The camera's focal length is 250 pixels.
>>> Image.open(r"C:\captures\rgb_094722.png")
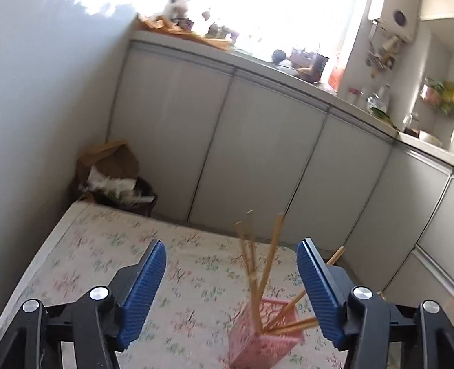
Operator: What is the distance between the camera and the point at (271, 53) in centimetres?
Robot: 136.1 centimetres
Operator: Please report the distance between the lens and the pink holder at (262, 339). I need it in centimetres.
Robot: 26.6 centimetres
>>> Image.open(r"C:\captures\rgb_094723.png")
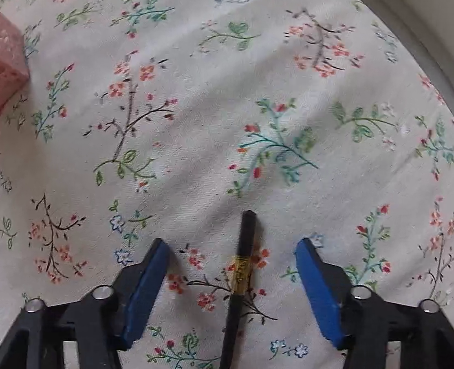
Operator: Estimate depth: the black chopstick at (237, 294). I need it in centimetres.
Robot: 11.6 centimetres
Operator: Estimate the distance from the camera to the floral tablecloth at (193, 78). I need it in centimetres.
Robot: 12.6 centimetres
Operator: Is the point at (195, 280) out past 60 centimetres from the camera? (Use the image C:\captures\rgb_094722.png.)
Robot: nope
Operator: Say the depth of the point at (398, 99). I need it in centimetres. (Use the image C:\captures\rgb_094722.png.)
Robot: 128.6 centimetres
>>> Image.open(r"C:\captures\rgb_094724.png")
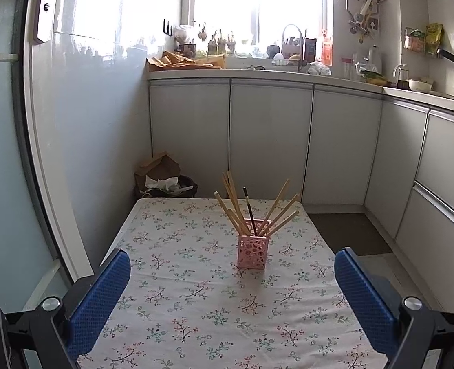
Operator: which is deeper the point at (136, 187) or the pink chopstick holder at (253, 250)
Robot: the point at (136, 187)
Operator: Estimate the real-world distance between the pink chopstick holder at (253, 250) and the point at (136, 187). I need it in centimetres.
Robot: 69.6 centimetres
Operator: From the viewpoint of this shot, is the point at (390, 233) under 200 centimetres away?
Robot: yep
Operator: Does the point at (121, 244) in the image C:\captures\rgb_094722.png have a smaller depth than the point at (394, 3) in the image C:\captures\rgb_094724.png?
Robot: yep
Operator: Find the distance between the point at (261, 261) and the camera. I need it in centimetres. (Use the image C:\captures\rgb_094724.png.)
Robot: 57.5 centimetres
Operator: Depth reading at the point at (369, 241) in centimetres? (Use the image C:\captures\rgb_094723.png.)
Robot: 11.8 centimetres
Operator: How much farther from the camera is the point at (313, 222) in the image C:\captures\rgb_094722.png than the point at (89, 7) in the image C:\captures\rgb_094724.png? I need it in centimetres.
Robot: 60.5 centimetres
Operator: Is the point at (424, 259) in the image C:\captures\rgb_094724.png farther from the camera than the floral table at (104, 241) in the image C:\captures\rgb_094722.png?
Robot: yep
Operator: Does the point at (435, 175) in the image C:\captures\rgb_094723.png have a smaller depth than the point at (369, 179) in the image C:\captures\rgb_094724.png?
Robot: yep
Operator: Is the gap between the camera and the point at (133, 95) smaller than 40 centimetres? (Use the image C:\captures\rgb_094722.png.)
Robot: nope
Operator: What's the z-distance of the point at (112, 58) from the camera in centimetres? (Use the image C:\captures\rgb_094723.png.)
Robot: 12.9 centimetres
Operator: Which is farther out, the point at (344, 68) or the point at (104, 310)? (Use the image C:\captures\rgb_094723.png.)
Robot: the point at (344, 68)
